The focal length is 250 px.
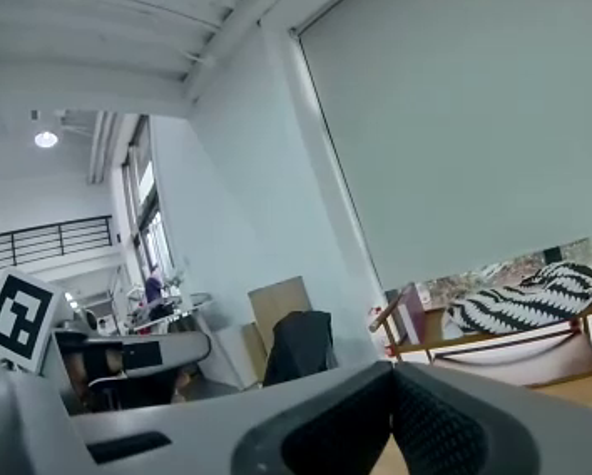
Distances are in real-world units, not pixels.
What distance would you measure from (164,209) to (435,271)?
10.420ft

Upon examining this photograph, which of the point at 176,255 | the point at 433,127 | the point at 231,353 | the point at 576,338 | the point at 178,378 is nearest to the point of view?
the point at 178,378

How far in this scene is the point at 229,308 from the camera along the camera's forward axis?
2286 millimetres

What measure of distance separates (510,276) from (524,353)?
511mm

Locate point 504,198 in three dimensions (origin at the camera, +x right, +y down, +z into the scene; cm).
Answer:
(85.8, -17.8, 80.9)

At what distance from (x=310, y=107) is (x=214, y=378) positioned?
2568 millimetres

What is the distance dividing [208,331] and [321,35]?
222.9 centimetres

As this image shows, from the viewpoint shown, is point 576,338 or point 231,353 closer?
point 576,338

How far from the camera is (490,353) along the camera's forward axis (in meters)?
0.75

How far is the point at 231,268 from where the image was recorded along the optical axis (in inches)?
83.39

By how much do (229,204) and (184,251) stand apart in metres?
1.20

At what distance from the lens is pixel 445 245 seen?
1.04 meters

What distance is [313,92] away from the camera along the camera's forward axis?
151.9 centimetres

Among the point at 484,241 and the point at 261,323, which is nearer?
the point at 484,241

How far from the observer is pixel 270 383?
110.3 cm

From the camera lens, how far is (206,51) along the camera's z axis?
1.89 meters

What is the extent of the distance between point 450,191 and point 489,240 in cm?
29.1

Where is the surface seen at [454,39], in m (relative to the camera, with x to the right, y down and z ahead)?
(0.653, -0.965, 0.844)

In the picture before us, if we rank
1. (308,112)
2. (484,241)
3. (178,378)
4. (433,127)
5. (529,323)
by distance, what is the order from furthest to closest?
(308,112) > (433,127) > (484,241) > (529,323) > (178,378)

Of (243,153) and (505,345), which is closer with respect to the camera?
(505,345)

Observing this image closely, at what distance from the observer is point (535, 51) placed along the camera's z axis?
588 millimetres

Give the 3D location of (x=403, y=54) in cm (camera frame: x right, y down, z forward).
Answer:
(47.5, -95.3, 104.3)

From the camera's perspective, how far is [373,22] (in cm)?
113.5
